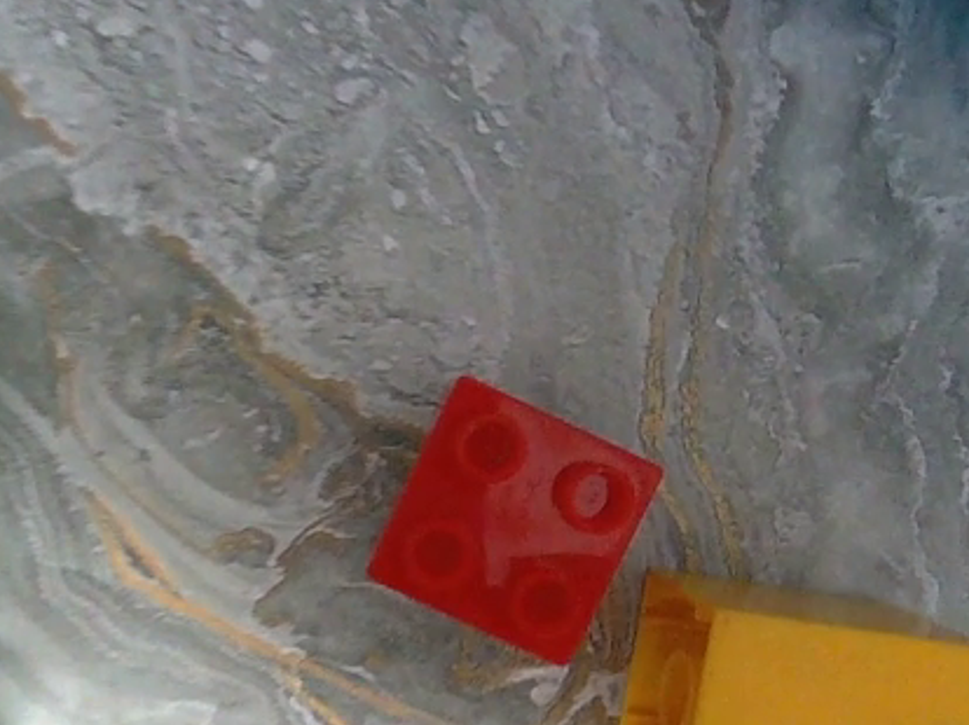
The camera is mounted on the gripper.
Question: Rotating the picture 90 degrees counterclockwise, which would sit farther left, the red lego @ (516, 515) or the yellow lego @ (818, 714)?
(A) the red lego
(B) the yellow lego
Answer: (A)

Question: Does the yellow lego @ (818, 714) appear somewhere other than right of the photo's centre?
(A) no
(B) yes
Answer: (A)

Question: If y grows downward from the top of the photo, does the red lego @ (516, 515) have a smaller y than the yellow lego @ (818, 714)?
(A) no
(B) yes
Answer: (B)

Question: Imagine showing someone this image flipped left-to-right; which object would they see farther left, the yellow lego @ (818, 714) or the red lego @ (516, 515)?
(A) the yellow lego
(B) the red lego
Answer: (A)

